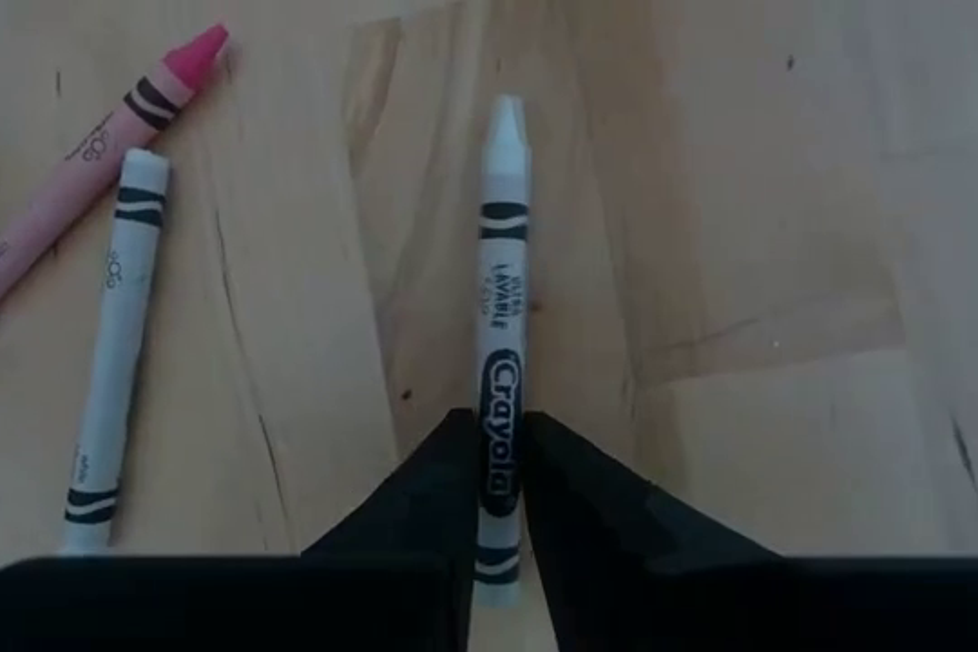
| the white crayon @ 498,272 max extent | 9.5 cm |
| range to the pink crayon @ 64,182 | 12.0 cm |
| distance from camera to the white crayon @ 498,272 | 10.8 cm |
